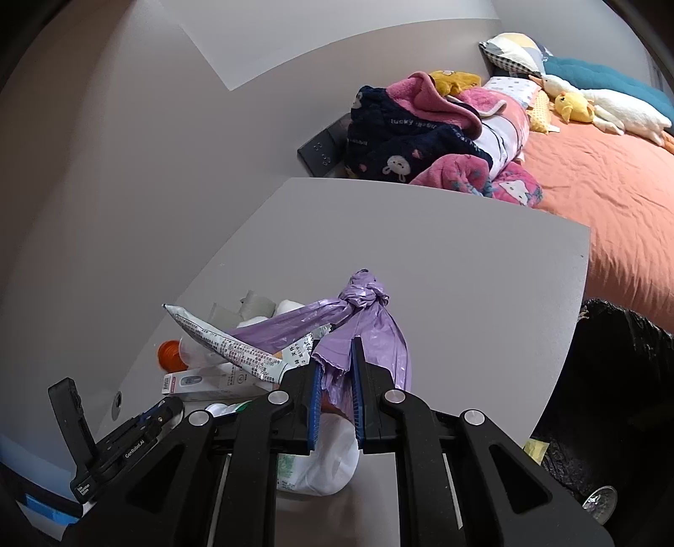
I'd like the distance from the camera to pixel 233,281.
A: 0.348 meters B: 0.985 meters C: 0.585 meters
A: 0.348 meters
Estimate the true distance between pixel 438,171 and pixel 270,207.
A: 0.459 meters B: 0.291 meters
B: 0.291 meters
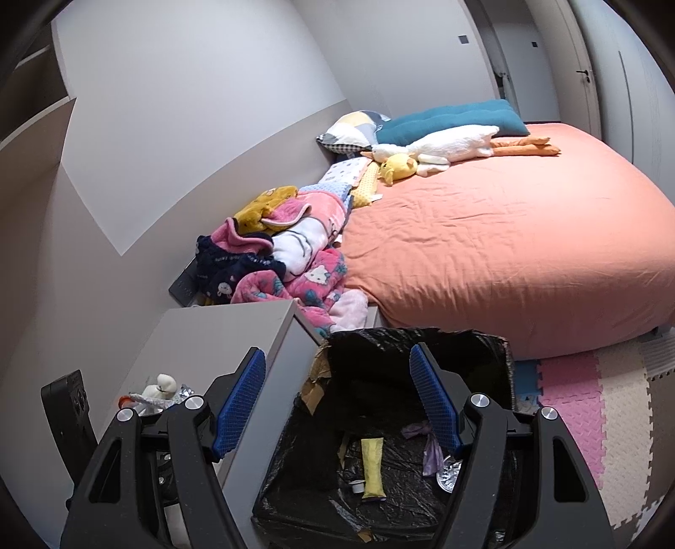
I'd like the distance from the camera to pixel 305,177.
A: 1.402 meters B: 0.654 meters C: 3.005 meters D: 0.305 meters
A: 1.402 meters
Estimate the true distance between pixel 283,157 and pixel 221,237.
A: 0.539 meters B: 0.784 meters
B: 0.784 meters
